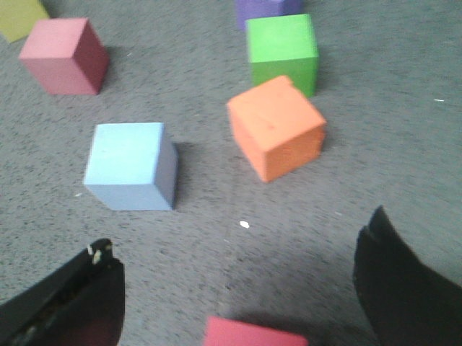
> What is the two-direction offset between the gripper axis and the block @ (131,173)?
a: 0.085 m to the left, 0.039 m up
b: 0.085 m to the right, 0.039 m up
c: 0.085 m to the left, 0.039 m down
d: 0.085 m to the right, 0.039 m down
c
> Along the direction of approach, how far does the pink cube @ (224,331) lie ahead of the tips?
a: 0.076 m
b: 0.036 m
a
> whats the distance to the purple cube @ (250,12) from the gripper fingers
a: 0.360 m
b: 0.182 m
a
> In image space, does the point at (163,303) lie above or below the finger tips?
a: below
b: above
a
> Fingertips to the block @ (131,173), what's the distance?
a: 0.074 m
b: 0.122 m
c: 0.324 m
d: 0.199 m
d
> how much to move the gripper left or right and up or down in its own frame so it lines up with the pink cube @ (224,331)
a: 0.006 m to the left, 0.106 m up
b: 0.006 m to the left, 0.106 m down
b
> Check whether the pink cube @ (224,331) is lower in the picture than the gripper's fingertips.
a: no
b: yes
b
